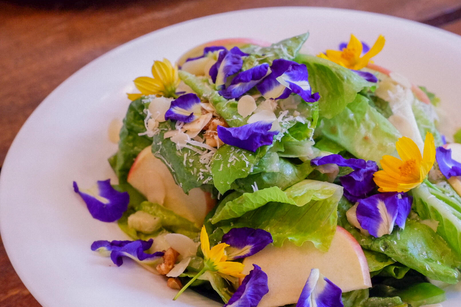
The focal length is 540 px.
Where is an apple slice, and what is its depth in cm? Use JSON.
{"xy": [306, 259], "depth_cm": 26.7}
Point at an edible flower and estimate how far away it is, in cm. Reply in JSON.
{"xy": [214, 261], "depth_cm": 26.0}
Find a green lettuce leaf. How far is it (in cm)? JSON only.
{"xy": [277, 196], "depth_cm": 26.3}
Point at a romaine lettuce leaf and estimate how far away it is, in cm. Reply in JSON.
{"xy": [289, 214], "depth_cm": 27.8}
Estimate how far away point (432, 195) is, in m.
0.281
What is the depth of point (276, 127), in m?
0.267
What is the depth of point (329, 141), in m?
0.304
